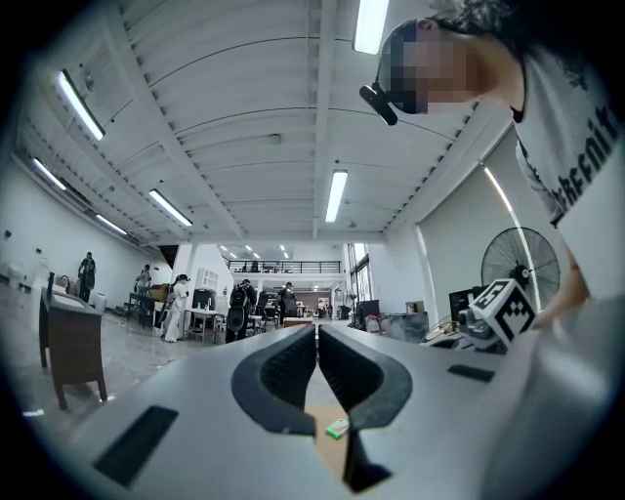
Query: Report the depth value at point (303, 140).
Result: 154.3 cm.
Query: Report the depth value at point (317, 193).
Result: 225.5 cm.
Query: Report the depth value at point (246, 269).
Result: 576.9 cm.
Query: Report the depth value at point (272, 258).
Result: 598.0 cm.
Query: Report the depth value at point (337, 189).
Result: 192.7 cm.
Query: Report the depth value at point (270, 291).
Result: 600.7 cm.
